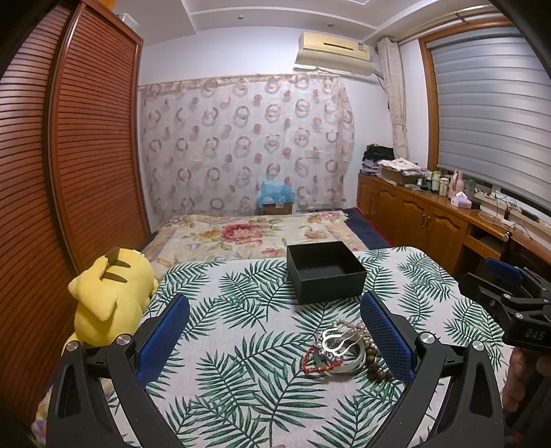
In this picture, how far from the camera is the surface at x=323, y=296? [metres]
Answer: 0.360 metres.
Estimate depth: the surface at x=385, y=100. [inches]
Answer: 76.7 inches.
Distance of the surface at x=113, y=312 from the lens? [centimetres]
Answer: 43.5 centimetres.
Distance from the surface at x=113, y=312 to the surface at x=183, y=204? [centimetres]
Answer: 189.0 centimetres.
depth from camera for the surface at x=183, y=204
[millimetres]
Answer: 2155 millimetres.
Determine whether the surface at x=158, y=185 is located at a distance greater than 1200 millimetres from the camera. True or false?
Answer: True.
